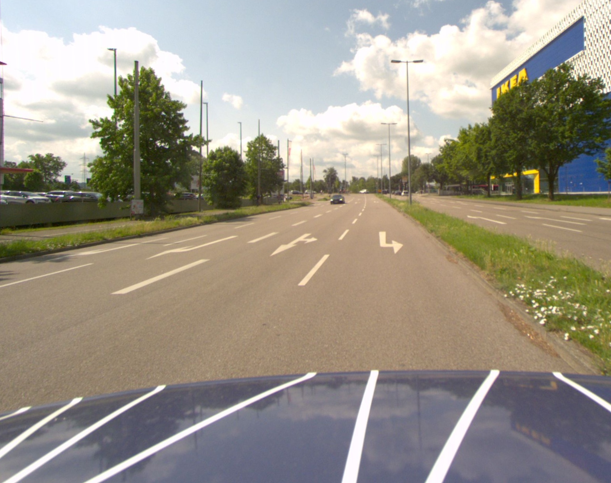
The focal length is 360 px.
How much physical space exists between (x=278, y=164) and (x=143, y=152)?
26368 millimetres

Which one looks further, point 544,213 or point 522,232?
point 544,213

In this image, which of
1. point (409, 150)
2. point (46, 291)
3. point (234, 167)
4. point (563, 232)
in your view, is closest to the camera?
point (46, 291)

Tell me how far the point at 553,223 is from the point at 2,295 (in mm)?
18229

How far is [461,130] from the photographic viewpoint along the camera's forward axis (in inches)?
2545

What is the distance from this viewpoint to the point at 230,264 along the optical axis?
31.3ft

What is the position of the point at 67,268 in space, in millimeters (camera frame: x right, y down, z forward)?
(-5804, 553, 10561)

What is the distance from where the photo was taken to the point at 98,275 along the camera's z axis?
9.31 meters

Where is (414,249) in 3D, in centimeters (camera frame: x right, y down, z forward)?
(312, 25, 980)

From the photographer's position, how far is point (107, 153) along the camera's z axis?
2526cm

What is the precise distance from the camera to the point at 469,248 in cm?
774

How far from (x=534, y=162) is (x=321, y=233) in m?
35.8

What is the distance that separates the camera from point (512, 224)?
1479 cm

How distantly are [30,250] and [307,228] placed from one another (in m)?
9.38

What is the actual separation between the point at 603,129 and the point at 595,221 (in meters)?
23.4

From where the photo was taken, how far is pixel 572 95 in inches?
1259

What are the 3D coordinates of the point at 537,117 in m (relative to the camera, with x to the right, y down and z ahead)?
(23.31, -12.20, 30.79)

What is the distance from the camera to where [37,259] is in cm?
1209

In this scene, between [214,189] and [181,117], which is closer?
[181,117]

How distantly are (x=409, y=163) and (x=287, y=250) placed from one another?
763 inches

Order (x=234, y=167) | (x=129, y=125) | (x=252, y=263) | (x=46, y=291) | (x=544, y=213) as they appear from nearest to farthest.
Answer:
1. (x=46, y=291)
2. (x=252, y=263)
3. (x=544, y=213)
4. (x=129, y=125)
5. (x=234, y=167)

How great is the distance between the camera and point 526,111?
31.4 meters

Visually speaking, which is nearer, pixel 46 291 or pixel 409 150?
pixel 46 291
